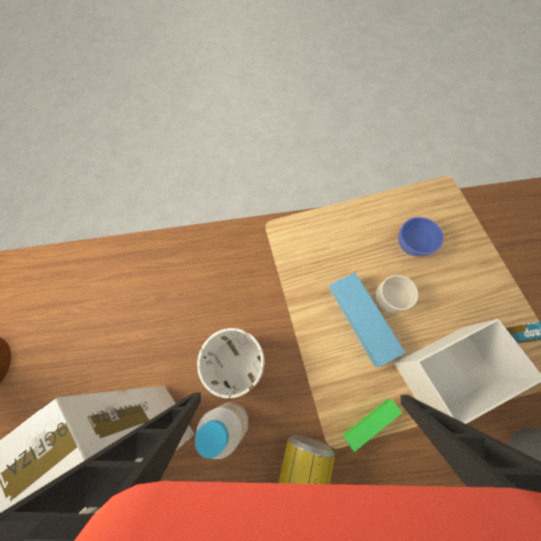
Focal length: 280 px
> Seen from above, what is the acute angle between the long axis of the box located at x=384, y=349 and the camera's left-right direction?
About 65 degrees.
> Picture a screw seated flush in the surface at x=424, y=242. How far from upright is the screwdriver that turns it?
About 0 degrees.
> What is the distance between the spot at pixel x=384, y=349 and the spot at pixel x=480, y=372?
About 12.6 cm.
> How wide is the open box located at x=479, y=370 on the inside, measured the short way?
About 6.6 cm.
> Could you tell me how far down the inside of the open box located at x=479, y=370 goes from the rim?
About 6.5 cm.
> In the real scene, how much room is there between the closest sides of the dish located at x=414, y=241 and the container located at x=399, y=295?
About 4.2 cm.
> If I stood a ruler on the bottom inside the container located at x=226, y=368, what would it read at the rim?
About 5.5 cm.
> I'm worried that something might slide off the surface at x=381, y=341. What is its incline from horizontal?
About 0 degrees.
